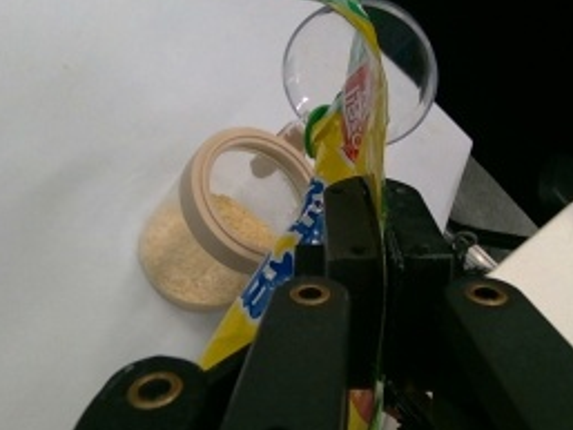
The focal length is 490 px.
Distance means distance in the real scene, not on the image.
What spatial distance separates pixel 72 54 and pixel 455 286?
33.5 centimetres

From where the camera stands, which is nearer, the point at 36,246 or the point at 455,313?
the point at 455,313

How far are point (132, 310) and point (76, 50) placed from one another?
185 mm

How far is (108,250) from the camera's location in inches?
11.63

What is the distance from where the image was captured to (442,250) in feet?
0.264

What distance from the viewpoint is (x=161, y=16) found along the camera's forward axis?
39.0cm

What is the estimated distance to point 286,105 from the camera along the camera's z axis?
16.64 inches

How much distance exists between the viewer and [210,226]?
0.230m

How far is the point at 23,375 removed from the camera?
249 mm

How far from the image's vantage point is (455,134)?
1.762ft

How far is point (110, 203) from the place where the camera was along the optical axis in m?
0.307

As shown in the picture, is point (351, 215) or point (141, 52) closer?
point (351, 215)

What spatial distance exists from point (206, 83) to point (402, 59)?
0.193 m

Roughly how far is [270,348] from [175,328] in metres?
0.248

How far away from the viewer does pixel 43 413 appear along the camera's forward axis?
9.71 inches

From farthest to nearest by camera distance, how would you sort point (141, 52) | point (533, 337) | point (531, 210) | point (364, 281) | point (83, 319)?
point (531, 210) → point (141, 52) → point (83, 319) → point (364, 281) → point (533, 337)

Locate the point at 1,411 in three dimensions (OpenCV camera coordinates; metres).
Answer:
(-0.135, 0.093, 0.238)

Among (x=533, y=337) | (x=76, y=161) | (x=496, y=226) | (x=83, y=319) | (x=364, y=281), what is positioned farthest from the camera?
(x=496, y=226)

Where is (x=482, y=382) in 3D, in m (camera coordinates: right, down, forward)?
(0.025, 0.021, 0.059)

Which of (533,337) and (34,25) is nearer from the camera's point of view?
(533,337)

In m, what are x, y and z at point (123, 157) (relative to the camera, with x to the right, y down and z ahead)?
(-0.106, -0.038, 0.325)

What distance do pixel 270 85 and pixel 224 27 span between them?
0.064 m

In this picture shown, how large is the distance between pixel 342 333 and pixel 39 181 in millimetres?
274
